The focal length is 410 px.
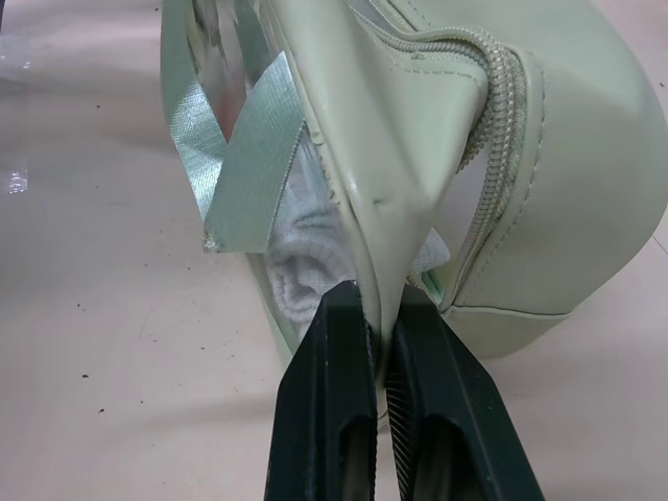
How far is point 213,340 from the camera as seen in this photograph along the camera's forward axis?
0.201m

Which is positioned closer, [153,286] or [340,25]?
[340,25]

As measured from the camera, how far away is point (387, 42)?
9.5 cm

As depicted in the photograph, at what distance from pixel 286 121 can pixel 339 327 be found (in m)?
0.047

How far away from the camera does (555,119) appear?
0.081 m

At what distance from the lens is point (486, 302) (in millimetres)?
111

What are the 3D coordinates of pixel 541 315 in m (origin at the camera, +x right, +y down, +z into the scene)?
(0.065, 0.020, 0.126)

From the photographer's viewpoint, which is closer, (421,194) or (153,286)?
(421,194)

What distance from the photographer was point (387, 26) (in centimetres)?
10.1

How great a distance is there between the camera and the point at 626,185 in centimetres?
9.4

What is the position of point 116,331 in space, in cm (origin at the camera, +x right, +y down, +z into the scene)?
(-10.6, 4.0, 20.3)

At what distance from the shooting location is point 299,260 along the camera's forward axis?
120 millimetres

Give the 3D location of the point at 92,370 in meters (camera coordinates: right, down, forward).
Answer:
(-0.112, 0.057, 0.193)

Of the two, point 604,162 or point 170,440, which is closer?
point 604,162

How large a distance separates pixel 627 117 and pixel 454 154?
45mm

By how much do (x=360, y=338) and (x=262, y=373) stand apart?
138mm

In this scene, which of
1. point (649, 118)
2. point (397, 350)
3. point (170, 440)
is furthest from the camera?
point (170, 440)

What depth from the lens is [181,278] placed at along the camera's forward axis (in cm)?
21.9

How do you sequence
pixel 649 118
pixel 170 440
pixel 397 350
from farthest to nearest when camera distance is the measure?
pixel 170 440 → pixel 649 118 → pixel 397 350

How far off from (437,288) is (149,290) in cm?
16.5

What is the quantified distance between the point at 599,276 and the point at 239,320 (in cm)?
15.4

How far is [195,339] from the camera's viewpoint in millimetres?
201
